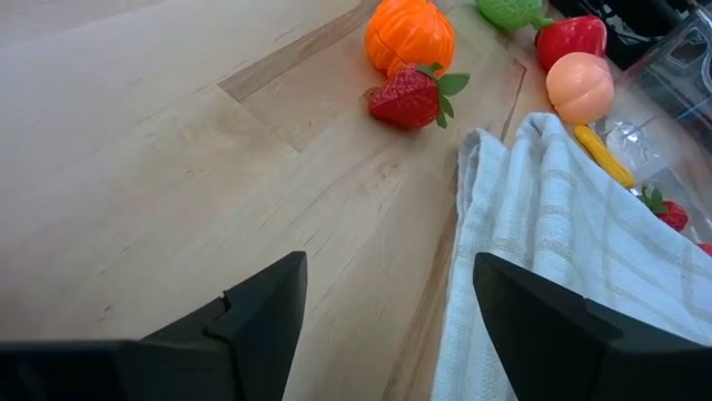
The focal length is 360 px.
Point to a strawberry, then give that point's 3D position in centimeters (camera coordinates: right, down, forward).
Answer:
(414, 96), at (2.7, -5.2, 17.4)

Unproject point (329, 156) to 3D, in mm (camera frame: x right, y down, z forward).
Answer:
(-13, -21, 157)

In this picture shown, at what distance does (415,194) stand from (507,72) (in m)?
0.20

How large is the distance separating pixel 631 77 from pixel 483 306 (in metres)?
0.61

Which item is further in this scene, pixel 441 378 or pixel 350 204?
pixel 350 204

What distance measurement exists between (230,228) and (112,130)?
4.9 centimetres

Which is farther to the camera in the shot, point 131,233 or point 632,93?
point 632,93

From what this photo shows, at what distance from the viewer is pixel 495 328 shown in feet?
0.30

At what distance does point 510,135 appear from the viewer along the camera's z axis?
250mm

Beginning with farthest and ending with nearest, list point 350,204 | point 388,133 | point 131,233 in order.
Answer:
point 388,133, point 350,204, point 131,233

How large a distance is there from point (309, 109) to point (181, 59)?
0.06 metres

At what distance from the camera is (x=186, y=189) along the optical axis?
11.9 centimetres

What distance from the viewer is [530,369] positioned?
0.256ft

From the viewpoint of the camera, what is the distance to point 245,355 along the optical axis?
0.06 metres

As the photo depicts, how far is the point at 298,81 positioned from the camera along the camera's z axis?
0.17 metres

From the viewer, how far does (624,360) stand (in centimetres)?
5.4

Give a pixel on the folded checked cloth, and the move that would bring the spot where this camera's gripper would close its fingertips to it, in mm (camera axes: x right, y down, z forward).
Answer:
(556,224), offset (71, -11, 38)

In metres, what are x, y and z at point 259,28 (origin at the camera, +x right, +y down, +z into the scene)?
(-0.049, -0.086, 0.175)

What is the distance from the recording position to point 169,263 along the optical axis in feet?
0.35
